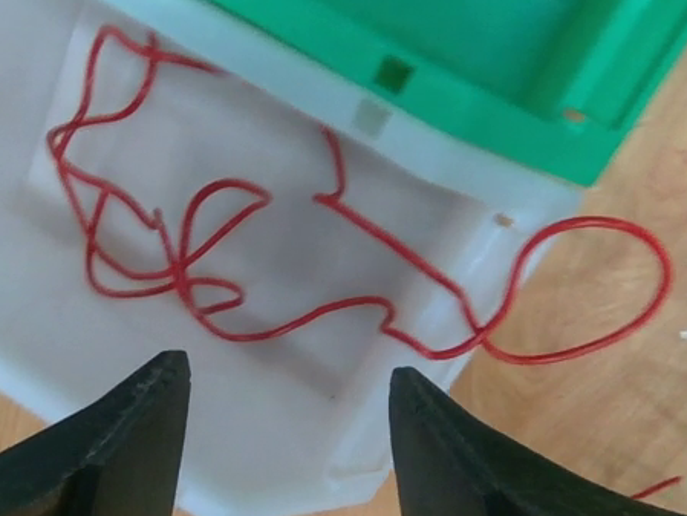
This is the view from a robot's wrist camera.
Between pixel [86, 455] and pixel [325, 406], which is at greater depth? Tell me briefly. For pixel [86, 455] versus pixel [325, 406], the deeper object is pixel [325, 406].
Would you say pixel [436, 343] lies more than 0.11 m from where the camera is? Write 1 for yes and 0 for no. 1
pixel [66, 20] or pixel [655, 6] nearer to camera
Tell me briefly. Comparing pixel [66, 20] and pixel [655, 6], the smaller distance from the camera belongs to pixel [655, 6].
